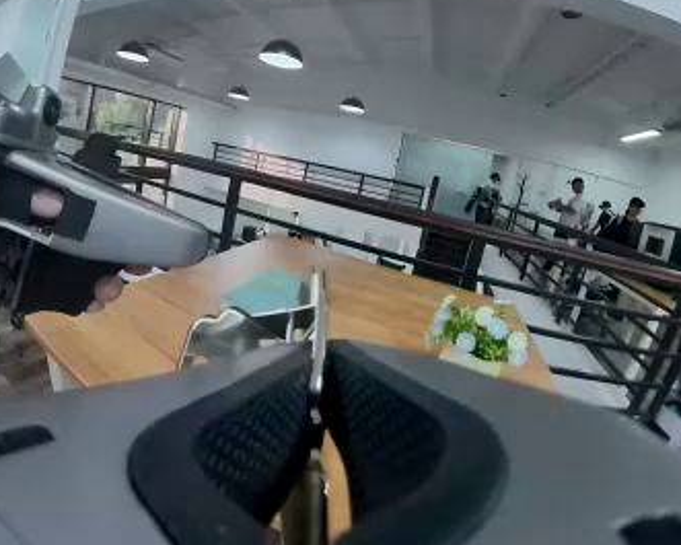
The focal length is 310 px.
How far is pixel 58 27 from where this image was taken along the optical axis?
1519 mm

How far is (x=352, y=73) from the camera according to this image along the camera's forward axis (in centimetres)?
529.4

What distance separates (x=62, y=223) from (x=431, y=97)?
639.0 centimetres

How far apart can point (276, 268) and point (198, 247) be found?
0.842 metres

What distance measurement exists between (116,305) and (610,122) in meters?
6.939

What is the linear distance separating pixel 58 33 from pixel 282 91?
15.135 feet

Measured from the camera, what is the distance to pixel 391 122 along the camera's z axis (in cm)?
557.2

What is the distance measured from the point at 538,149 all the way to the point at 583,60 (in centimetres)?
209.6

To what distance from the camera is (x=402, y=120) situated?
5.507m

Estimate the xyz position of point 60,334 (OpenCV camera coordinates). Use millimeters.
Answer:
(-478, 136, 437)

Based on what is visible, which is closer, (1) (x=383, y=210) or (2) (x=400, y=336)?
(2) (x=400, y=336)

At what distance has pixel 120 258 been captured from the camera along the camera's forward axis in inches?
4.95

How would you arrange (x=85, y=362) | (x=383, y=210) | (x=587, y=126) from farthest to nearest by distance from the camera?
(x=587, y=126)
(x=383, y=210)
(x=85, y=362)

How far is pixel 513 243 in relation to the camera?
1248mm

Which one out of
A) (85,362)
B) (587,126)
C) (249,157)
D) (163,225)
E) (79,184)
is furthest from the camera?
(249,157)

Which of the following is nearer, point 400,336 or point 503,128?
point 400,336

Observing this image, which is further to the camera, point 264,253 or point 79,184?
point 264,253

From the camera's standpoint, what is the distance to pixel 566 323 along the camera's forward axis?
2.639 meters

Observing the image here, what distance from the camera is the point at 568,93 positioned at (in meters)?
3.889

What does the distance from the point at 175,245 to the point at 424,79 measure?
6445 mm

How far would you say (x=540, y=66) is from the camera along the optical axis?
3.575m

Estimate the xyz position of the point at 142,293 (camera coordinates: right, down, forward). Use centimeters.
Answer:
(-44.6, 6.5, 64.4)

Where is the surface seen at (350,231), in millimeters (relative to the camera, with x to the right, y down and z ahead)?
(207, -798, 6057)
